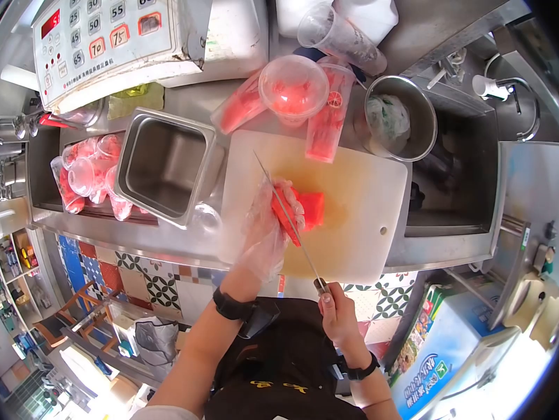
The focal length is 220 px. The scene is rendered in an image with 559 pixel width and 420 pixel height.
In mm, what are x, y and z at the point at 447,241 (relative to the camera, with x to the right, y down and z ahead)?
(470, 90, 456)

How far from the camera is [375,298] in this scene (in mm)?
1452

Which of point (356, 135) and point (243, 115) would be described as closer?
point (243, 115)

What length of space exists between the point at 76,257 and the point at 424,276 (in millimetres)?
3612

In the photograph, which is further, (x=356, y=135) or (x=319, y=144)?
(x=356, y=135)

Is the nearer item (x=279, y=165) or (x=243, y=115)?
(x=243, y=115)

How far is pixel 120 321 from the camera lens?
1352mm

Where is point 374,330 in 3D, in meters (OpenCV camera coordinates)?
(0.842, 1.047, 1.530)

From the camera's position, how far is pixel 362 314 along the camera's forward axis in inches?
58.40

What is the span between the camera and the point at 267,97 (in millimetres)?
226

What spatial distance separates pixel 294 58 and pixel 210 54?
0.156m

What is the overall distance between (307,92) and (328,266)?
354 millimetres

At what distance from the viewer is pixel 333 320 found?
30.6cm

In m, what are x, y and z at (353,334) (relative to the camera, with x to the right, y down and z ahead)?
(0.129, 0.210, 0.305)

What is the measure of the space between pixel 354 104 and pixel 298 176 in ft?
0.645

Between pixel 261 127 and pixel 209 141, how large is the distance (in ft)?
0.695

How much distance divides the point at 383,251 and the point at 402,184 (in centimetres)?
15.5

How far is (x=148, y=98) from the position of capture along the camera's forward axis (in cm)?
39.5

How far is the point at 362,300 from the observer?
146.1 centimetres

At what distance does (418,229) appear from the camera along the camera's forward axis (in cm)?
45.6

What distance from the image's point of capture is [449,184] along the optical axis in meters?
0.596
